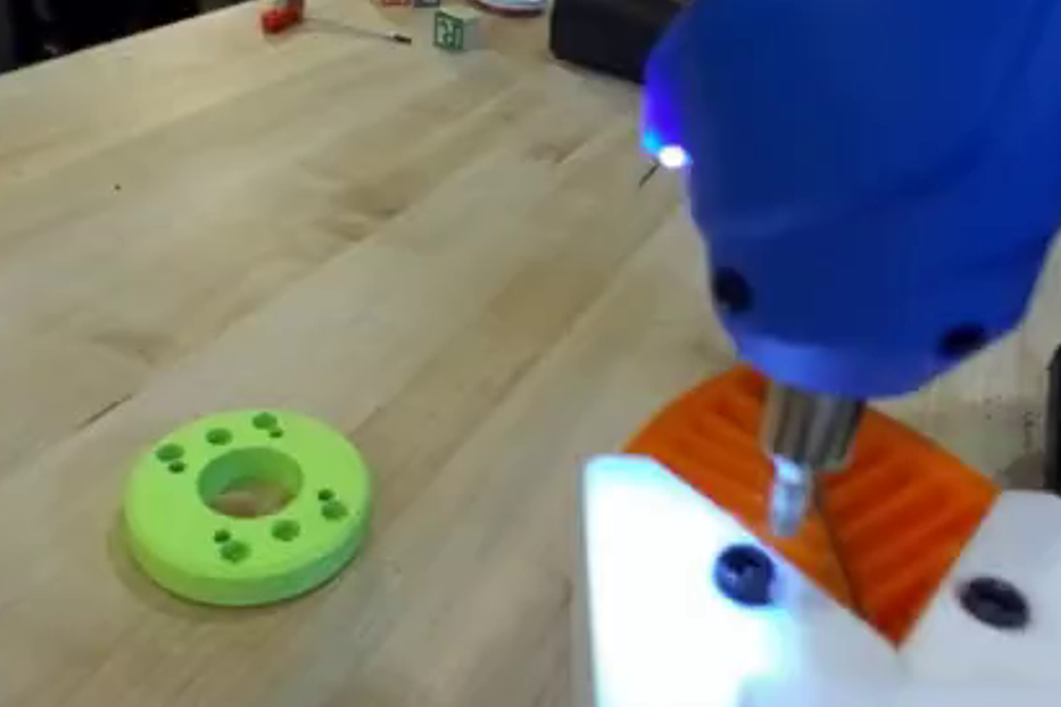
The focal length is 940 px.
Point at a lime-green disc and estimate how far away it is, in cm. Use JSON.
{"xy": [249, 498], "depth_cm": 37.0}
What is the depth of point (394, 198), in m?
0.597
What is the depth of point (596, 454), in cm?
42.8
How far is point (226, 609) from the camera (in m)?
0.333
